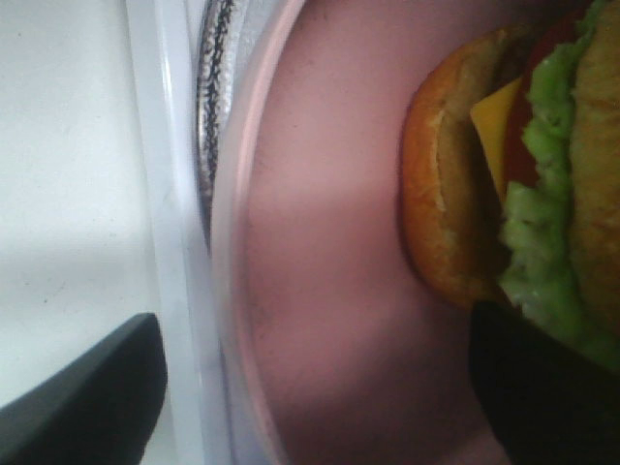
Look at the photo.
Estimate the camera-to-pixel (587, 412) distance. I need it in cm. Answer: 7.7
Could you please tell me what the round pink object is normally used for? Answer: It is normally used for holding or serving food.
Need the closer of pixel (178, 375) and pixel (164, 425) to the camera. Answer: pixel (178, 375)
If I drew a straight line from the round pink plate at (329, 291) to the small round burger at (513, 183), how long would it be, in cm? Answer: 6.0
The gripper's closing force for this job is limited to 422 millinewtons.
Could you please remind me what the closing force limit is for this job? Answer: 422 millinewtons
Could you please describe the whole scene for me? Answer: A burger with lettuce, a yellow cheese-like slice and a red layer rests on its side on a round pink plate. A pale surface is on the left, with a patterned metallic-looking edge showing beside the plate. Two dark, blurry gripper fingers appear near the bottom of the photo.
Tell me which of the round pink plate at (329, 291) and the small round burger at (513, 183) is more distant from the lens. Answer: round pink plate
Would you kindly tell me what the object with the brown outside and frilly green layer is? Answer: It is a burger, possibly a toy one, with lettuce between its buns.
